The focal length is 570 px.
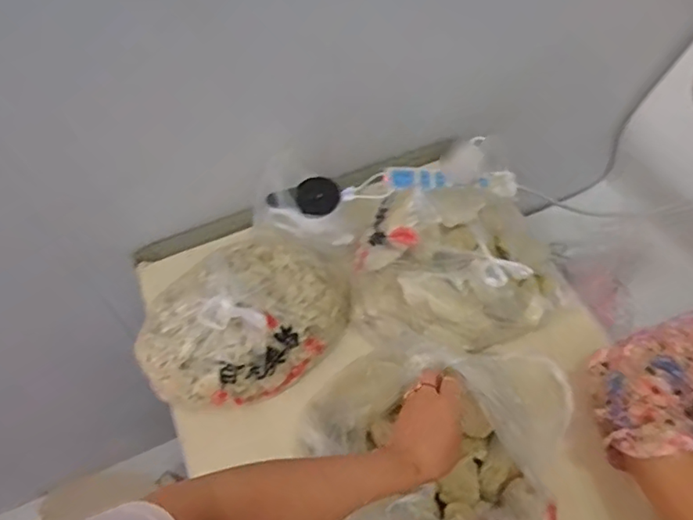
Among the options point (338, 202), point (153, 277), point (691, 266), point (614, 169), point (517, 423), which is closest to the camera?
point (517, 423)

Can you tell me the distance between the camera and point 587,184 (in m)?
1.25

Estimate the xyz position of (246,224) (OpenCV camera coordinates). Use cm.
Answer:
(-15.6, -5.5, 88.4)

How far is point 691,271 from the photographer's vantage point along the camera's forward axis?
3.365ft

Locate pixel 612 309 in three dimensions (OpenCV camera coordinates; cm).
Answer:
(51.4, 9.5, 109.1)

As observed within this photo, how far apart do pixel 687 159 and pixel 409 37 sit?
595mm

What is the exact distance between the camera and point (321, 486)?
0.45 meters

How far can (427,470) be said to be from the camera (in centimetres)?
51.4

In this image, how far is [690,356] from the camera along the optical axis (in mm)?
588

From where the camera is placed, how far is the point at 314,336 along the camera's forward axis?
2.303 ft

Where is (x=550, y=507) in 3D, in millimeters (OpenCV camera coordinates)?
(203, 246, 565)

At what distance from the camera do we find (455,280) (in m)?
0.67

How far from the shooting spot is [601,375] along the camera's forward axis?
2.055 feet

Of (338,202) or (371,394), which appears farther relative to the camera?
(338,202)

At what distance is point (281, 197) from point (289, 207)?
0.02 m

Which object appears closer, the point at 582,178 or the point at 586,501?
the point at 586,501

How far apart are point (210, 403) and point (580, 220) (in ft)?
2.69

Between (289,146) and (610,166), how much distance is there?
744 millimetres

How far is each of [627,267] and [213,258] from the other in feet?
2.62

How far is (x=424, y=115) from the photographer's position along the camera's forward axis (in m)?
0.97

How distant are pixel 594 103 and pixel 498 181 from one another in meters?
0.41

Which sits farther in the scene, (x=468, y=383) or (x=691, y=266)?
(x=691, y=266)

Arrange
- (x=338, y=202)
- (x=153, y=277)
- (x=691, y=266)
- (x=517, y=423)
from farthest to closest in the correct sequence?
(x=691, y=266)
(x=153, y=277)
(x=338, y=202)
(x=517, y=423)
